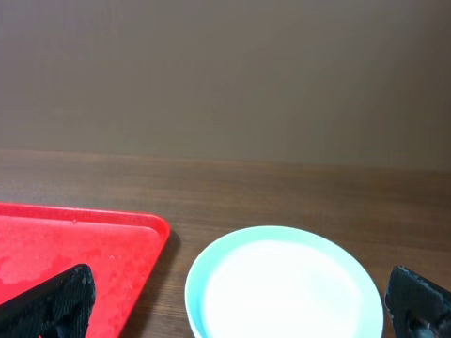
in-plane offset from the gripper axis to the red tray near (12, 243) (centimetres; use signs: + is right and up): -29.1, -17.6
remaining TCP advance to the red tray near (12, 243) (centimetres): 23.5
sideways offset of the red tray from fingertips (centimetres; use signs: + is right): -29.1
